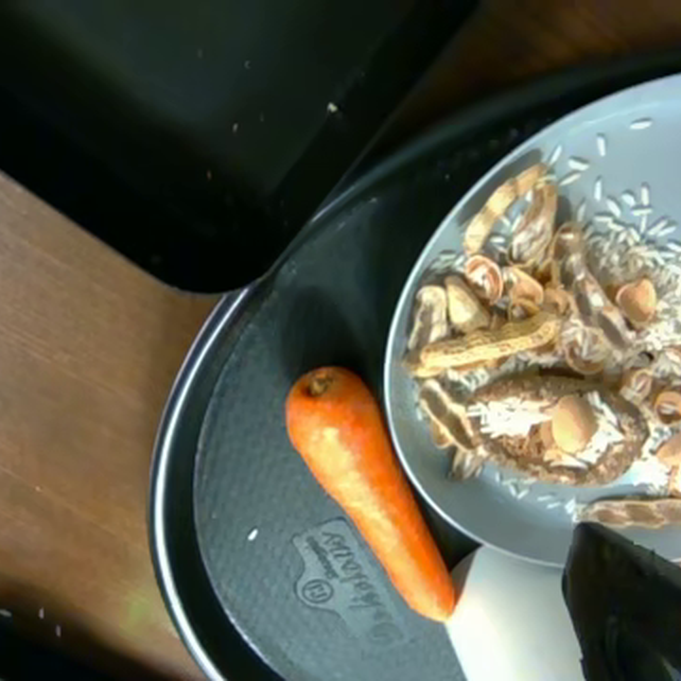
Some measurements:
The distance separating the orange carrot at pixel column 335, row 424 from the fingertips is 114 millimetres.
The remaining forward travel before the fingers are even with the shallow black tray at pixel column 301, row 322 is 128 millimetres.
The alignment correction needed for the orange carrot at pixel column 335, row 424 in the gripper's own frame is 21 millimetres to the right and 44 millimetres down.
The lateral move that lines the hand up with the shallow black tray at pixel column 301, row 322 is 10 millimetres to the right.
